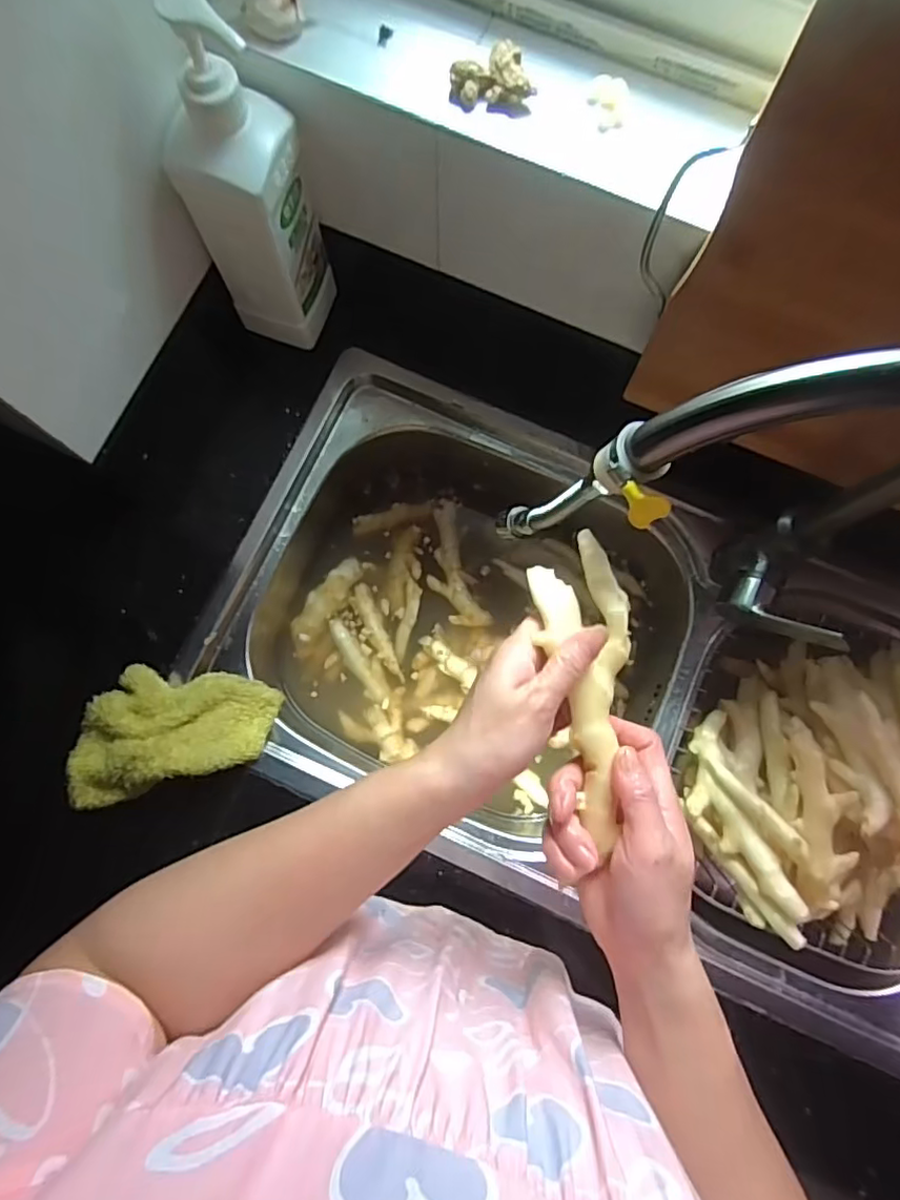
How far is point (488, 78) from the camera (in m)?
0.406
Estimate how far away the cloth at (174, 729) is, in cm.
55.0
